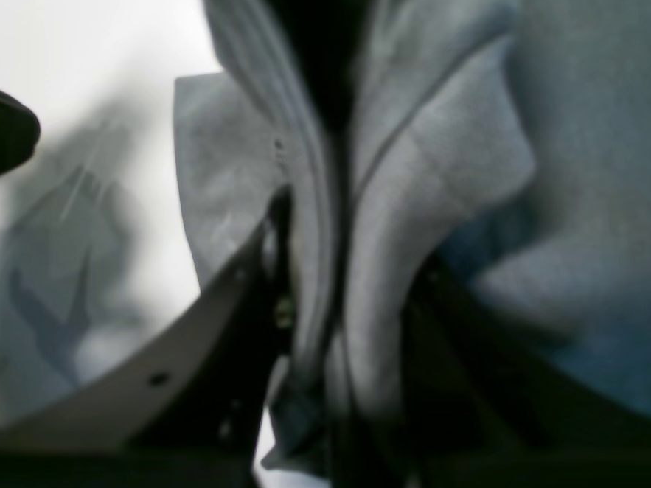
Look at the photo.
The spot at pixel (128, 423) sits 4.9 cm from the camera.
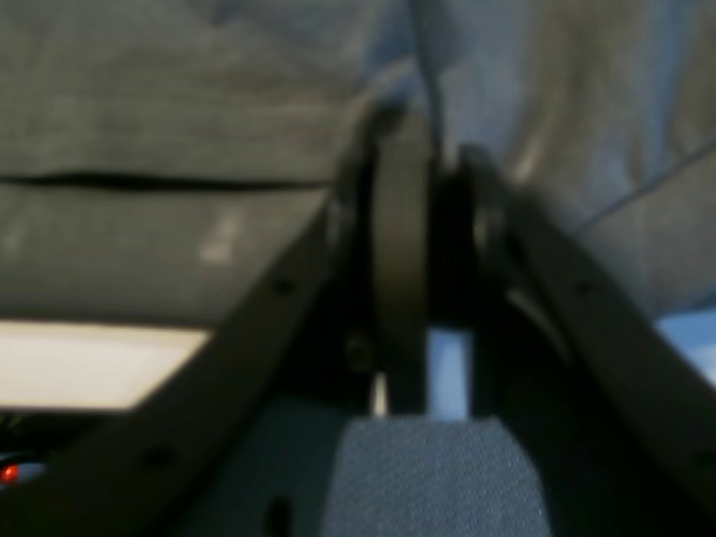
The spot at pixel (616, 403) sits 5.8 cm from the camera.
